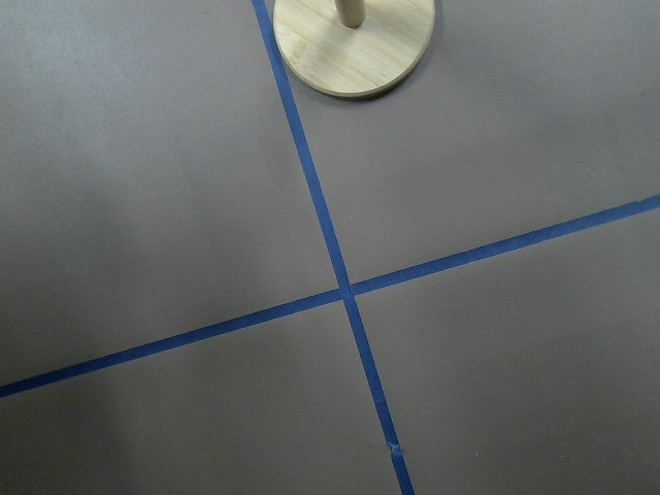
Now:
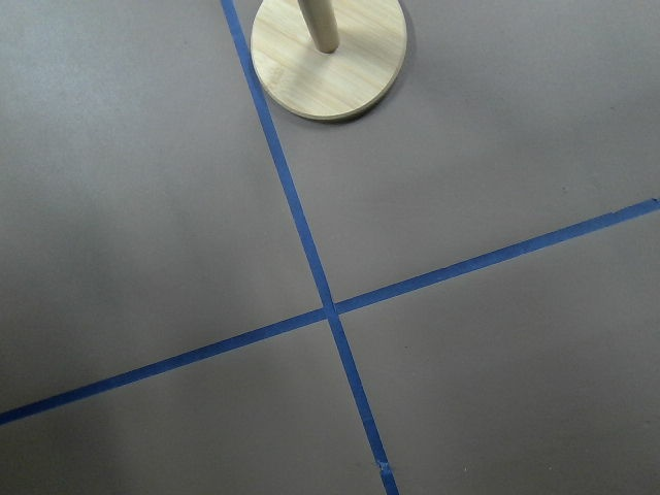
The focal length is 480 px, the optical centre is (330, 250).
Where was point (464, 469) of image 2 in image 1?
[476, 454]
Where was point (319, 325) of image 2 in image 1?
[334, 305]
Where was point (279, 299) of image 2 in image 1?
[295, 278]
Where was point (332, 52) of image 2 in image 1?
[357, 27]
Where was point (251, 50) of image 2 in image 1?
[273, 22]
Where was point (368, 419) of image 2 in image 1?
[381, 401]
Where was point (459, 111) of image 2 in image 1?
[485, 92]
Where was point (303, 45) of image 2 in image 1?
[328, 19]
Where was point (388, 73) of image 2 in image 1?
[414, 51]
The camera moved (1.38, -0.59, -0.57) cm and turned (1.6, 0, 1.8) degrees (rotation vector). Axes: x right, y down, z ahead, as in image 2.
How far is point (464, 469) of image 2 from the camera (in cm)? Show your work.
In image 1: (476, 454)
Lens distortion: small
With the camera's turn undone = (476, 454) rotated by (-1.6, 0, -1.8) degrees = (484, 465)
Disparity in x = 484 - 464 = 20 px
Pixels from centre = 484 - 330 = 154 px
Depth = (focal length × move right - pixels from centre × move ahead) / disparity = (480 × 1.38 - 154 × (-0.57)) / 20 = (662.4 - (-87.78)) / 20 = 750.18 / 20 = 37.5 cm
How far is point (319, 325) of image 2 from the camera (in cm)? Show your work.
In image 1: (334, 305)
Lens distortion: small
With the camera's turn undone = (334, 305) rotated by (-1.6, 0, -1.8) degrees = (336, 318)
Disparity in x = 336 - 319 = 17 px
Pixels from centre = 336 - 330 = 6 px
Depth = (focal length × move right - pixels from centre × move ahead) / disparity = (480 × 1.38 - 6 × (-0.57)) / 17 = (662.4 - (-3.42)) / 17 = 665.82 / 17 = 39.2 cm
